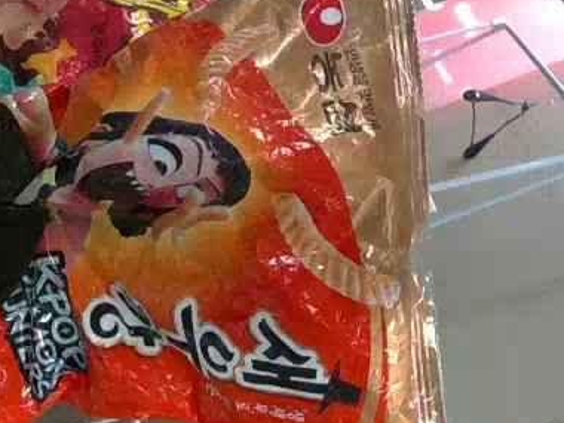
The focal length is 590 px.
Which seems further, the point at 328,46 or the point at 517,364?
the point at 517,364

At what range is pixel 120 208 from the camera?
16.2 centimetres

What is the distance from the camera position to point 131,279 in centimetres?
16.6

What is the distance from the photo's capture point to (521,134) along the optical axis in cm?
157.1

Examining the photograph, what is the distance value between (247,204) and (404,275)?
4.9 centimetres

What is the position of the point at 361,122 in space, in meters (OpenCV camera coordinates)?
(0.022, -0.025, 0.164)

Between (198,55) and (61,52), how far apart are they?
18.1cm

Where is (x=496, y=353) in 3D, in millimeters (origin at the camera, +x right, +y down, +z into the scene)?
(525, 351, 1482)

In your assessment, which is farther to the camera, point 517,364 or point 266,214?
point 517,364

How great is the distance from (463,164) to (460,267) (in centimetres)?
32.6

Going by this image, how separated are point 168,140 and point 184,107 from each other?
0.033ft

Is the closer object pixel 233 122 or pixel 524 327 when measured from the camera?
pixel 233 122

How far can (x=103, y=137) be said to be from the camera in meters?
0.161

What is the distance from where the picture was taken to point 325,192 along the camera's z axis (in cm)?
16.1

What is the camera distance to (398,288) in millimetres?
167

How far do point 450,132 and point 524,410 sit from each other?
0.820 m

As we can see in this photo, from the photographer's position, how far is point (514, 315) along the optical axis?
4.503ft

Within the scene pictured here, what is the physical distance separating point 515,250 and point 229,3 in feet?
4.340

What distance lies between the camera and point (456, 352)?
1459 millimetres

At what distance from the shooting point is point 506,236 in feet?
4.568

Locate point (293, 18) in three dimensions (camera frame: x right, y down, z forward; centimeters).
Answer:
(0.3, -5.5, 16.6)
